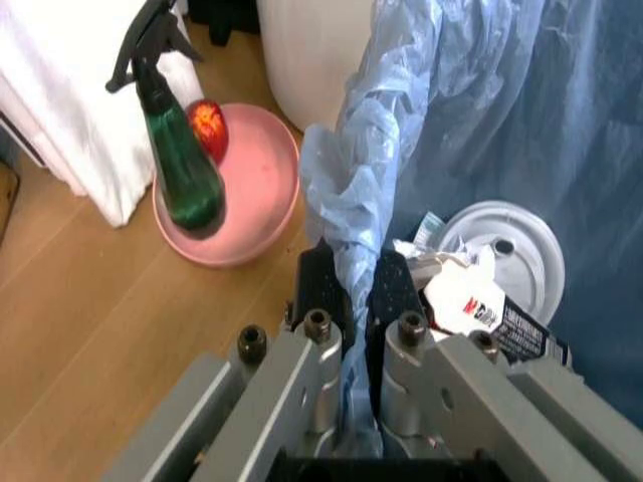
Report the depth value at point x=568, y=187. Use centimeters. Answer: about 20.9 centimeters
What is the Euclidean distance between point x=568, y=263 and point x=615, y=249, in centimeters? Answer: about 2.9 centimeters
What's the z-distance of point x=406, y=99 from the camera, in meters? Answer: about 0.121 meters
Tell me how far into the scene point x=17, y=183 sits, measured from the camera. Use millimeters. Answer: about 491 millimeters
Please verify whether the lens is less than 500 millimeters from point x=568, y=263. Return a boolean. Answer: true
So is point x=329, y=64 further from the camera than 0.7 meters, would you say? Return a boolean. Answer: false
